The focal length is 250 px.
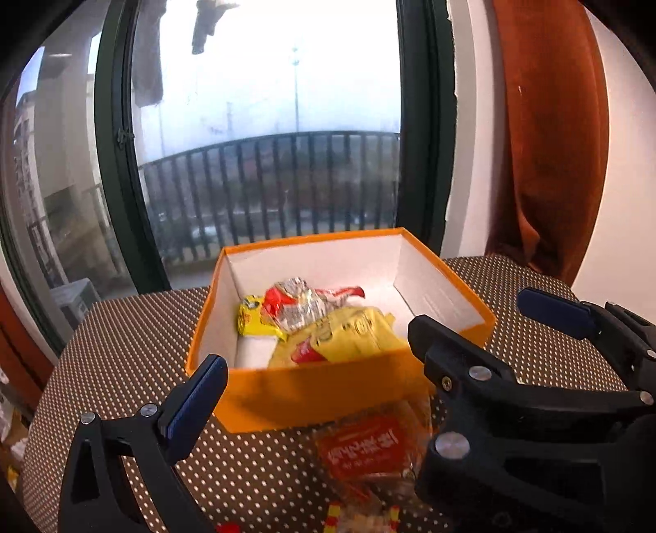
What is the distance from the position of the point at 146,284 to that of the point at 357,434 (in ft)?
2.21

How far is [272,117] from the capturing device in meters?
0.49

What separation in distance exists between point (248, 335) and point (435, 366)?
32.0 centimetres

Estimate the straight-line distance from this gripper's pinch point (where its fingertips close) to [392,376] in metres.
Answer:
0.11

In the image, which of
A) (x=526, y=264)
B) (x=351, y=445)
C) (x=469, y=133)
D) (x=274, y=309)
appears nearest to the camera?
(x=351, y=445)

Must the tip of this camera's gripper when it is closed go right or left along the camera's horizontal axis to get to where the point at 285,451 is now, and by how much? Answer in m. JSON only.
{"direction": "left", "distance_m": 0.050}

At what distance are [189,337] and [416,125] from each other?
689 millimetres

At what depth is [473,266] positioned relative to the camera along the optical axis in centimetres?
52.3

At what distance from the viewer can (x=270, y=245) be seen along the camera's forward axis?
1.223 feet

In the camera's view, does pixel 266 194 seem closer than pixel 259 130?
No

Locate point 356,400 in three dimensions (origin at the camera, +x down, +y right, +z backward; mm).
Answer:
(112, 24, -228)

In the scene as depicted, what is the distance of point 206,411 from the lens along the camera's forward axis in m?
0.08

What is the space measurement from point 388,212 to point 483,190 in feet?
0.90

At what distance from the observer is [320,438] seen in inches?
9.03

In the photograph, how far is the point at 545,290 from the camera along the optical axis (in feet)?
1.46

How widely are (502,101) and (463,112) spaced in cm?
11.7

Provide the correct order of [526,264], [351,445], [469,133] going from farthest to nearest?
1. [526,264]
2. [469,133]
3. [351,445]

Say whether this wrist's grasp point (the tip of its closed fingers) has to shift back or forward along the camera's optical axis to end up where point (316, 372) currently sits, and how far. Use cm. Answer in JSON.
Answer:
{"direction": "forward", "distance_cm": 5.7}

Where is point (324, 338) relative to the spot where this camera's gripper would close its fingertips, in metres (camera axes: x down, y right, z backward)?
(0.014, -0.007, -0.099)

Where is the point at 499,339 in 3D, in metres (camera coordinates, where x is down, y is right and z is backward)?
(0.088, 0.272, -0.339)

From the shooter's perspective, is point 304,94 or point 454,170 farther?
point 454,170

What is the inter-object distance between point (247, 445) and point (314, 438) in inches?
2.98

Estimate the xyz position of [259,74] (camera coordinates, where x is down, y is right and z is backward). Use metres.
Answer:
(-0.490, -0.170, -0.416)

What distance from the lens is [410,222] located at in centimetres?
68.1

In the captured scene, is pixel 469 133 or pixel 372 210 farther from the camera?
pixel 372 210

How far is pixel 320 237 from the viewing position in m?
0.38

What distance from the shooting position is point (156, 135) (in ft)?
1.42
